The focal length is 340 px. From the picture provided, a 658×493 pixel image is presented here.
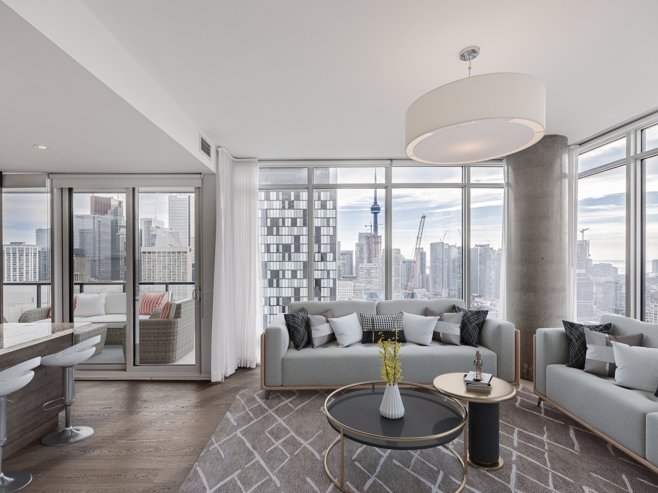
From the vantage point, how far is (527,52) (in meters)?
2.25

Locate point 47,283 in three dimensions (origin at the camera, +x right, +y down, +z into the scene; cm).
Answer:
(-334, 44, 395)

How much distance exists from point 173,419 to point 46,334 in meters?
1.24

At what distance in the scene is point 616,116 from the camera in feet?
10.9

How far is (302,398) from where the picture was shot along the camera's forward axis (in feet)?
11.2

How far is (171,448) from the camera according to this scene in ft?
8.33

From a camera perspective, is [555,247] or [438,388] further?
[555,247]

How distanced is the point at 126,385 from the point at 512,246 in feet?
15.7

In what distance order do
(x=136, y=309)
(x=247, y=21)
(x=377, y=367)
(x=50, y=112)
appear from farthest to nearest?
(x=136, y=309)
(x=377, y=367)
(x=50, y=112)
(x=247, y=21)

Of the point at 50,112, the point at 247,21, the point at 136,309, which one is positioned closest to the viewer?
the point at 247,21

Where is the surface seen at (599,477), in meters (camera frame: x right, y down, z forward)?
(1.71, 1.47, 2.20)

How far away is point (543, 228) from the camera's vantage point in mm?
3907

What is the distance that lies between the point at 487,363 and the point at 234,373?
2.90 metres

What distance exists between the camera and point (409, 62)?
2.32 m

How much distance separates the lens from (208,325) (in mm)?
4082

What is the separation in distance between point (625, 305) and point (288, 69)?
3990 millimetres

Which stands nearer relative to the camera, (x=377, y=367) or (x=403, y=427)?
(x=403, y=427)

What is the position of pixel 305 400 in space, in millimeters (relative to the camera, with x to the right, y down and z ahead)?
(-236, 1537, 3377)

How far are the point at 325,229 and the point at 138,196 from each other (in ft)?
7.80

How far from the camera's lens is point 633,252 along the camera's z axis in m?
3.49

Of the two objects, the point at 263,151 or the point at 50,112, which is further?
the point at 263,151

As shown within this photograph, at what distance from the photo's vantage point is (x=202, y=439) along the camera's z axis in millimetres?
2666

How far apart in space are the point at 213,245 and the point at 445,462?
3.20 m
